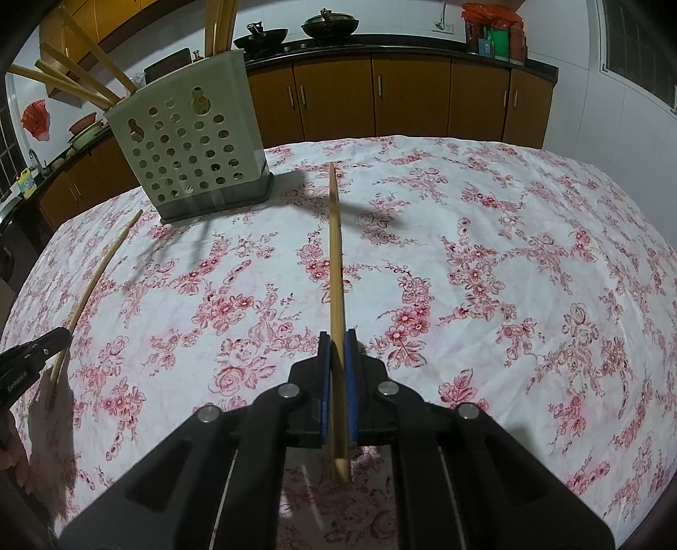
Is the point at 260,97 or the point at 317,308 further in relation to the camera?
the point at 260,97

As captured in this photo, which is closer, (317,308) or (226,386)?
(226,386)

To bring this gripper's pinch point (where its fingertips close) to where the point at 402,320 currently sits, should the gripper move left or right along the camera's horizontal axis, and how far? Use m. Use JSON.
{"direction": "right", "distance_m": 0.035}

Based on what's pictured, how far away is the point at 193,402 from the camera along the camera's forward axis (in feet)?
0.38

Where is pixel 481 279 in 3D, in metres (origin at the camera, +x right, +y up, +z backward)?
(0.093, -0.002, -0.150)

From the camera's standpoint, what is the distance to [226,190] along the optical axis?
219 mm

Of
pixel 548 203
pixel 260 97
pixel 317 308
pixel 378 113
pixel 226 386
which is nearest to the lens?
pixel 226 386

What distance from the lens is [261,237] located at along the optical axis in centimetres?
19.6

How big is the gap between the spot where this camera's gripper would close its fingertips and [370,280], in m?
0.05

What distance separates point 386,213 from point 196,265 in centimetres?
15.7

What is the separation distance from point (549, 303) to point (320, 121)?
53.18 inches

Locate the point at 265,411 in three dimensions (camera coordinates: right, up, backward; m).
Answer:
(-0.020, -0.038, -0.065)

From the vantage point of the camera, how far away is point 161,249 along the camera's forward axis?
0.668 ft

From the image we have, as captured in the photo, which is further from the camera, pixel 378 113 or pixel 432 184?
pixel 378 113

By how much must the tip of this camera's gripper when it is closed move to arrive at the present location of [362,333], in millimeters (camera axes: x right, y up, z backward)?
(13, 6, -7)

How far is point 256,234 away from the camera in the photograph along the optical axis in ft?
0.66

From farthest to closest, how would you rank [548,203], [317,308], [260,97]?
[260,97], [548,203], [317,308]

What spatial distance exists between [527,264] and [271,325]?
0.594ft

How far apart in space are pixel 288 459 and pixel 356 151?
304mm

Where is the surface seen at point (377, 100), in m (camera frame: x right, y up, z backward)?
(0.206, 0.893, -1.090)

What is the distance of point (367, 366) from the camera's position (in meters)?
0.09

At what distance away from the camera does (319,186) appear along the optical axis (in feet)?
0.79

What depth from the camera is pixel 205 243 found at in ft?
0.66

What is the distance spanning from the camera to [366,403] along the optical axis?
71mm

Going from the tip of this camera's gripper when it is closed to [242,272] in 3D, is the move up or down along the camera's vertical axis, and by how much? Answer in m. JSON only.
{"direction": "up", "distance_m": 0.039}

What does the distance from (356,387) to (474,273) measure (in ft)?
0.39

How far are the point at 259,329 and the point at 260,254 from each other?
6.3 cm
